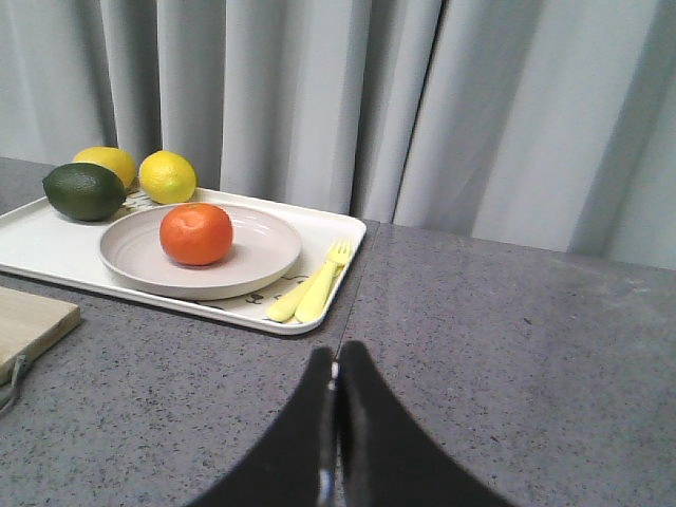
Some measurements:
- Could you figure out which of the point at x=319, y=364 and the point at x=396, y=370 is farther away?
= point at x=396, y=370
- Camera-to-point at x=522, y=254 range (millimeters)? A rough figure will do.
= 647
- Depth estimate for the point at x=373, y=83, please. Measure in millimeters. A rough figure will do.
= 633
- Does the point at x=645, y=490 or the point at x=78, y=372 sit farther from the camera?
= point at x=78, y=372
